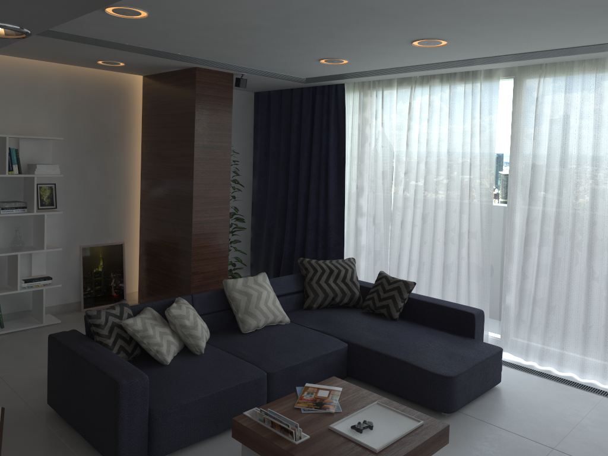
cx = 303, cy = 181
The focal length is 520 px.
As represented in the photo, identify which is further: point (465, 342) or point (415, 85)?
point (415, 85)

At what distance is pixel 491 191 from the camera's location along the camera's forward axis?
15.7 feet

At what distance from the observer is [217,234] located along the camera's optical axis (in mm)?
5379

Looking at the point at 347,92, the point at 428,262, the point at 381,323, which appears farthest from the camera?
the point at 347,92

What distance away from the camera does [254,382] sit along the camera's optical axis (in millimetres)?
3322

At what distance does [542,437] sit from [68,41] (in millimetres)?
4391

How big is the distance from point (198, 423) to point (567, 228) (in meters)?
3.21

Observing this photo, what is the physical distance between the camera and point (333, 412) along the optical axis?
2.81m

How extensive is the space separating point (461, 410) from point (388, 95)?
10.4ft

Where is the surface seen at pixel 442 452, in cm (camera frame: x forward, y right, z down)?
(308, 81, 159)

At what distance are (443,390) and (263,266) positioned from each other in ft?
12.2

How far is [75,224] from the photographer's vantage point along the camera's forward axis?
5.50 m

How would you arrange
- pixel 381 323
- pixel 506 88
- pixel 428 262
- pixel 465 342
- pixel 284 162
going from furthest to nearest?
pixel 284 162
pixel 428 262
pixel 506 88
pixel 381 323
pixel 465 342

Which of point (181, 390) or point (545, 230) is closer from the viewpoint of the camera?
point (181, 390)

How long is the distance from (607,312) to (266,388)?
8.84 feet

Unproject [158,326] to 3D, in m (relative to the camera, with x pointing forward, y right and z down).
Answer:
(3.53, -0.98, 0.98)

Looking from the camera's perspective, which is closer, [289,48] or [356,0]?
[356,0]

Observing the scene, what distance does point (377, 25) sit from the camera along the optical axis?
3305 mm

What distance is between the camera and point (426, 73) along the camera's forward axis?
5056 millimetres

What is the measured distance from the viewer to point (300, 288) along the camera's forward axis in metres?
4.90

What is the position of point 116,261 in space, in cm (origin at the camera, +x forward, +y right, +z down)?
(583, -208, 89)

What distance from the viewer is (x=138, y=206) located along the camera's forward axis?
6.00m

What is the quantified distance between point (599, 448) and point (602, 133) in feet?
7.39
